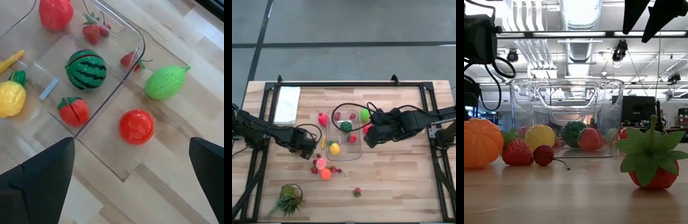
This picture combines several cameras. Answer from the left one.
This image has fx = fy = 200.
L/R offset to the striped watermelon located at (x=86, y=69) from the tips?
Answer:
6.0 cm left
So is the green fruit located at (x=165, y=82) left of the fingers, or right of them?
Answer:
right
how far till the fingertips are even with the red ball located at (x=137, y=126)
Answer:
17.4 cm
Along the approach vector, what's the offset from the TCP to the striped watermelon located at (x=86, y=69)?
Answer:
20.6 cm
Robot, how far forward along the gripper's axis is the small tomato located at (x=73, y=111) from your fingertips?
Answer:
18.1 cm
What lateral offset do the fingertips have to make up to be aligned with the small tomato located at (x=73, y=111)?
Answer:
7.7 cm left
